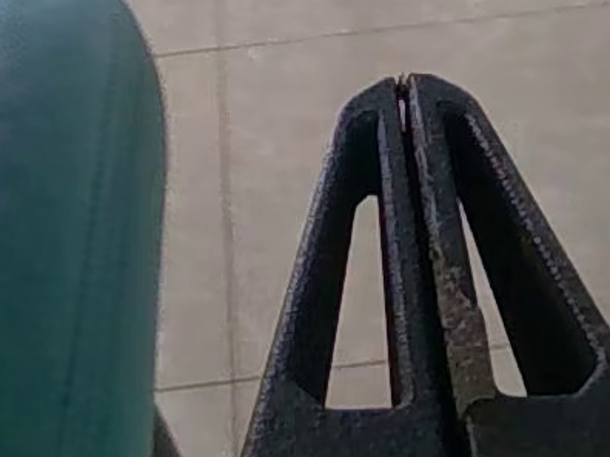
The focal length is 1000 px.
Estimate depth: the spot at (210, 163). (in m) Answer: 1.24 metres
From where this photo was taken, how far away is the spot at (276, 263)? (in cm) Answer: 111 centimetres
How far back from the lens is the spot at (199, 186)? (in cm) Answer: 121 centimetres
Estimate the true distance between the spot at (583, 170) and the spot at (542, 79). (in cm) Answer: 19 centimetres
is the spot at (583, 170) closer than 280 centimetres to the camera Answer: yes
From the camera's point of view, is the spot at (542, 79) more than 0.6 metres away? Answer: yes
